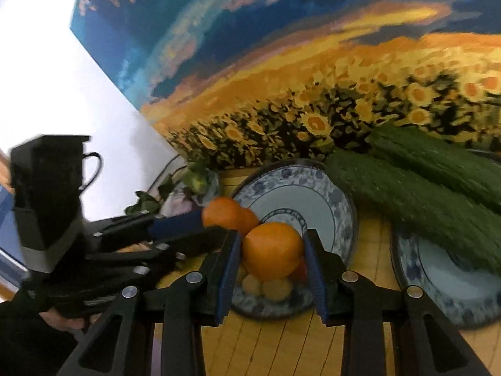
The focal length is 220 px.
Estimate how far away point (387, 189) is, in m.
0.133
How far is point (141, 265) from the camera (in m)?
0.109
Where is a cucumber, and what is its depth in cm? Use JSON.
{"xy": [442, 215], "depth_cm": 10.3}
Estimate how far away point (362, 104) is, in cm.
16.9
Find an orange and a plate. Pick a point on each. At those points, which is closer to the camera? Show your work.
Orange: at (272, 249), depth ≈ 10.9 cm
Plate: at (294, 192), depth ≈ 23.9 cm
Depths: 10.9 < 23.9
Answer: orange
